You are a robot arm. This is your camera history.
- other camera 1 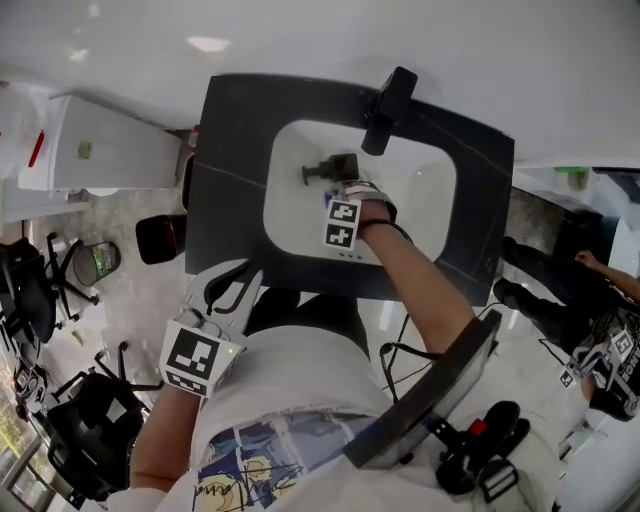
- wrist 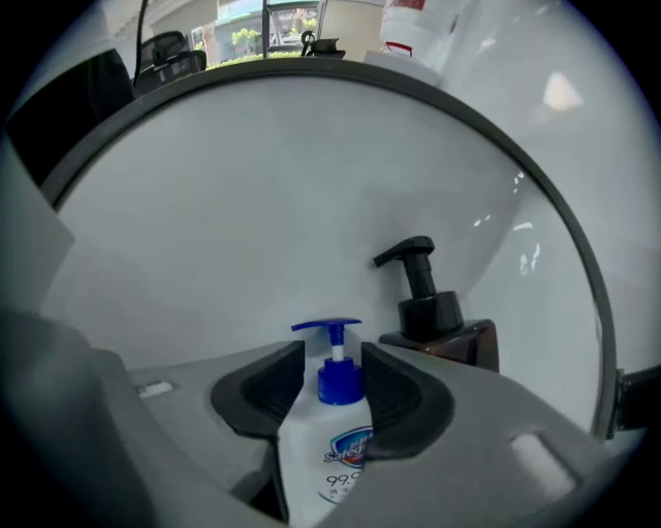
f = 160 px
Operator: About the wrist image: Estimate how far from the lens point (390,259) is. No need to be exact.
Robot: 0.10 m.
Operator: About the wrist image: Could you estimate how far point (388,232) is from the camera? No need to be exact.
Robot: 0.12 m.
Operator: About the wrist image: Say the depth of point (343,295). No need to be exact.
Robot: 0.11 m.
